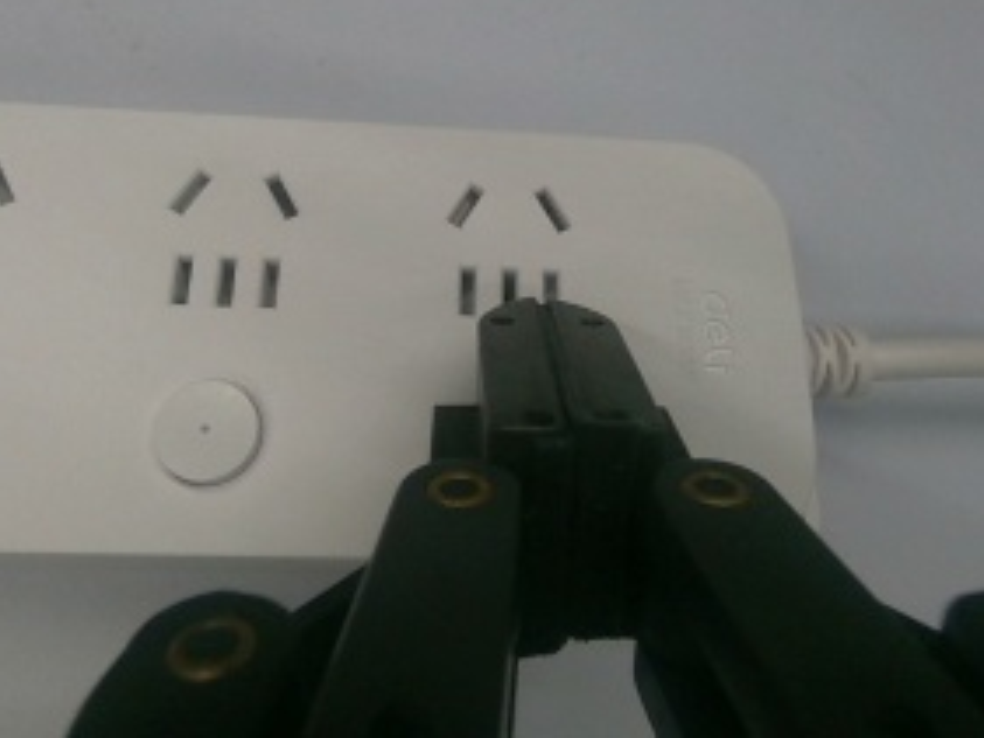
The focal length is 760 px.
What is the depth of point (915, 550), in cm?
13.9
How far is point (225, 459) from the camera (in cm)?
10.2
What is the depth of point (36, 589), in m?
0.124
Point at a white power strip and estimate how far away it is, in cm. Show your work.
Pixel: (96, 327)
Endpoints: (258, 555), (265, 121)
Size in the image = sqrt((265 - 258)**2 + (555 - 121)**2) = 434 px
Actual size ~ 6.6 cm
Depth = focal length * actual size / size in the image = 760 * 6.6 / 434 = 11.6 cm
